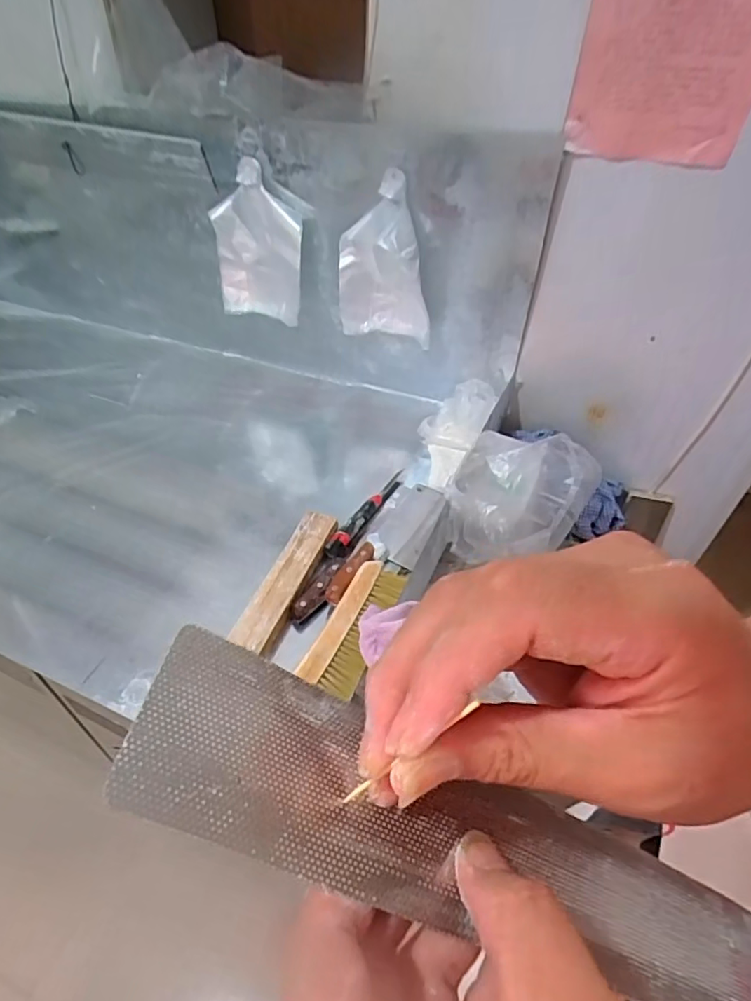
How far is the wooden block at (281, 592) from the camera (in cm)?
82.0
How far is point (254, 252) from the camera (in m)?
1.01
